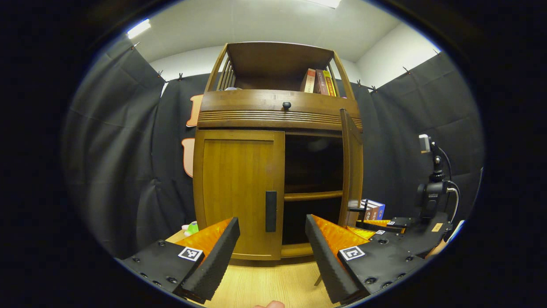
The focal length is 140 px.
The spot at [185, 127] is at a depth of 0.899 m.
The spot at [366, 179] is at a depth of 0.953 m.
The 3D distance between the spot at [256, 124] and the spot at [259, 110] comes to 0.057 m.
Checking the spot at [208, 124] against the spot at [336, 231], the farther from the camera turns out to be the spot at [208, 124].
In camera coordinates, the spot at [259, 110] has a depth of 0.424 m.
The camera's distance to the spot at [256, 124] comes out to 0.415 m.
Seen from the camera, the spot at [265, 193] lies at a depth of 0.403 m.
